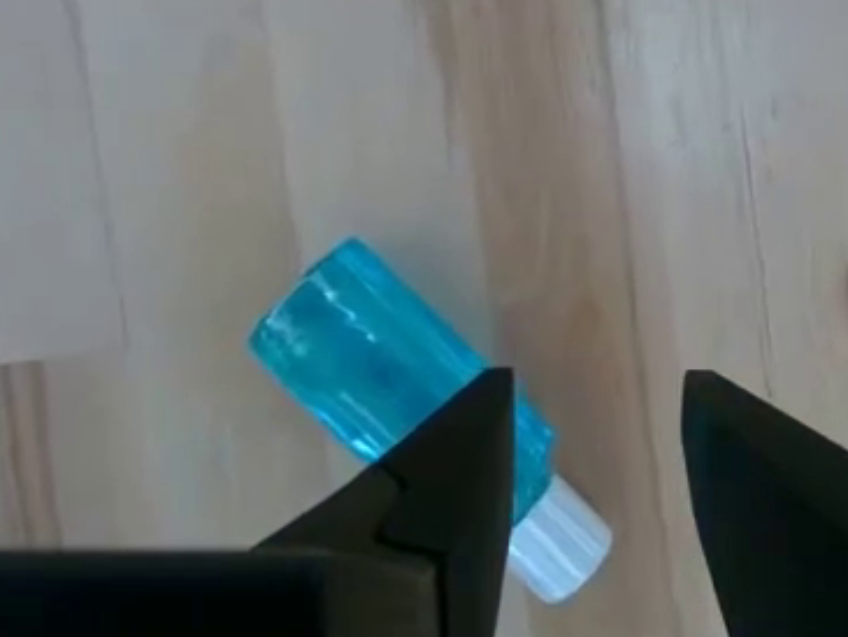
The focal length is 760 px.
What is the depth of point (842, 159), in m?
0.180
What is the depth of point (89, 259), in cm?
17.9
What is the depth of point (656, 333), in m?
0.182
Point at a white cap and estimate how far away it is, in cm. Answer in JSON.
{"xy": [561, 535], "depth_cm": 16.4}
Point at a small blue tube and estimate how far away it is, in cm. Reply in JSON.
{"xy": [370, 359], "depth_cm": 16.1}
